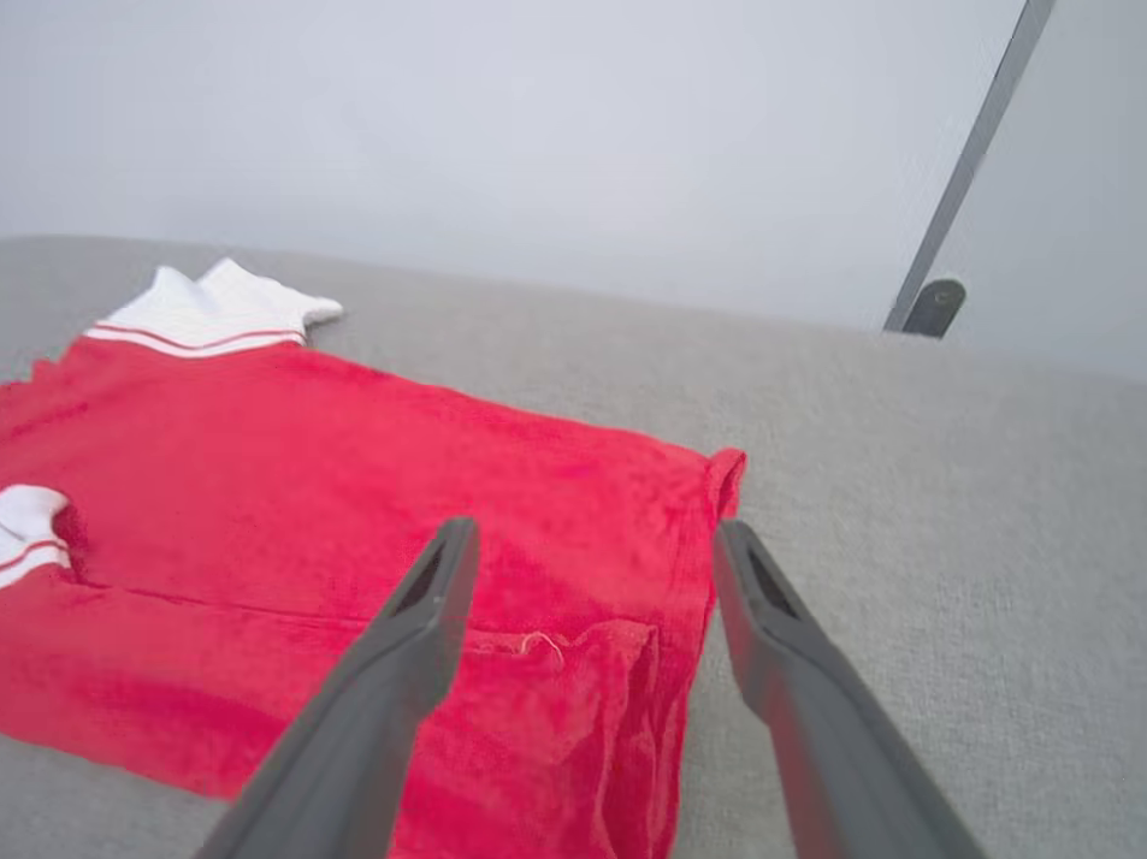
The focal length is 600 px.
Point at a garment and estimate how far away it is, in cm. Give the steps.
Pixel: (300, 519)
Edge pixels: (217, 796), (345, 361)
Size in the image = sqrt((345 - 217)^2 + (796 - 361)^2) = 453 px
Real size: about 22.4 cm
Distance from the camera = focal length * real size / size in the image = 600 * 22.4 / 453 = 29.7 cm
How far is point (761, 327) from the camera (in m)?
0.401
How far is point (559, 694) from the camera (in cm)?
22.7
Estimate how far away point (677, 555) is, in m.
0.272
